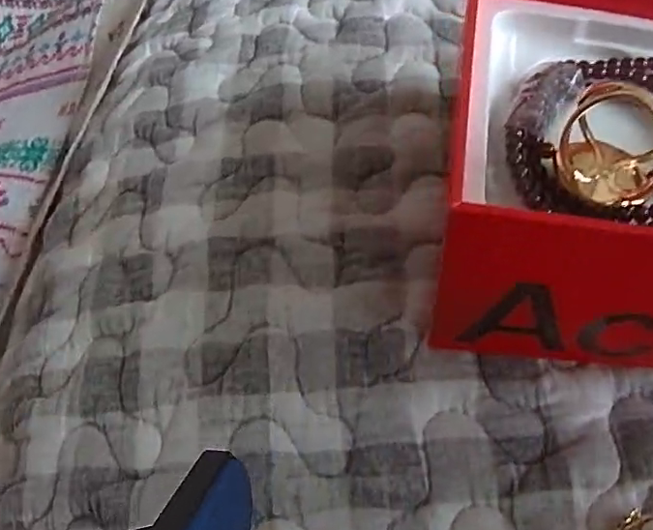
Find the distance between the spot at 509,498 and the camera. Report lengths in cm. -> 15.5 cm.
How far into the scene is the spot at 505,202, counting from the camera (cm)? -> 15.2 cm.
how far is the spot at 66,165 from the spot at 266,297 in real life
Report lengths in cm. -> 11.2 cm.
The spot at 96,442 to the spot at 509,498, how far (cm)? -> 10.2 cm.
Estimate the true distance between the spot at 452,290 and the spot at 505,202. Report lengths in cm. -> 2.3 cm.
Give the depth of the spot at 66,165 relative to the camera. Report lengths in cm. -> 25.2 cm.
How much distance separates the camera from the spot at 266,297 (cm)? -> 18.9 cm.
